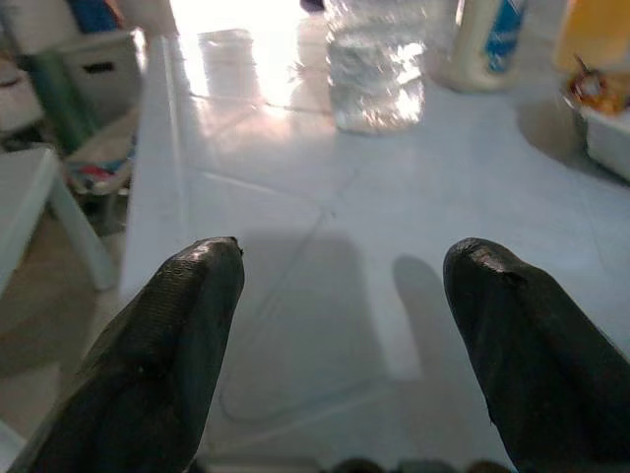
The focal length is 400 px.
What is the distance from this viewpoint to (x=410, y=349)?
0.405 feet

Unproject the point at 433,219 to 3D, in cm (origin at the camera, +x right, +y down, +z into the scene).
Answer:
(5.1, -0.7, 17.7)

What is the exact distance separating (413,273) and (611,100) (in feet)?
0.47

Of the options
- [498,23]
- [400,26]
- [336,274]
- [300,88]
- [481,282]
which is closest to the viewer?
[481,282]

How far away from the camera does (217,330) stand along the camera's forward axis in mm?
84

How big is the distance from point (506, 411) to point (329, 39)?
0.21 meters

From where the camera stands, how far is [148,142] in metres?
0.28

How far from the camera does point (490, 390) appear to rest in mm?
78

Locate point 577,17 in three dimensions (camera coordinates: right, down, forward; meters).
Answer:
(0.207, -0.177, 0.317)

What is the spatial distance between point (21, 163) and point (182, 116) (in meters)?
0.78

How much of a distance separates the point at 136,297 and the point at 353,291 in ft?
0.29

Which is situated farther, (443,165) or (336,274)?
(443,165)

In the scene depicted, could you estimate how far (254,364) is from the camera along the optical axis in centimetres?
12.3

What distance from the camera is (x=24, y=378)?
2.862 ft

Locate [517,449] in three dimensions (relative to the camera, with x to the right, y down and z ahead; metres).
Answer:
(0.035, 0.038, 0.071)

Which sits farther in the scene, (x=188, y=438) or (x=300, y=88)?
(x=300, y=88)

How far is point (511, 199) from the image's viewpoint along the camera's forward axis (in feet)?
0.61

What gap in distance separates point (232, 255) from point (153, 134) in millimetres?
227

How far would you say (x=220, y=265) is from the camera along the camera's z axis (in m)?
0.09

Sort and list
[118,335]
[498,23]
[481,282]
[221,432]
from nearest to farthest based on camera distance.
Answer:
[118,335]
[481,282]
[221,432]
[498,23]

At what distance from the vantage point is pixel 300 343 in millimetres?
128

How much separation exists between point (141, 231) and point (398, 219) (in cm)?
12.0

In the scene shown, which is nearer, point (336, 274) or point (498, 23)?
point (336, 274)
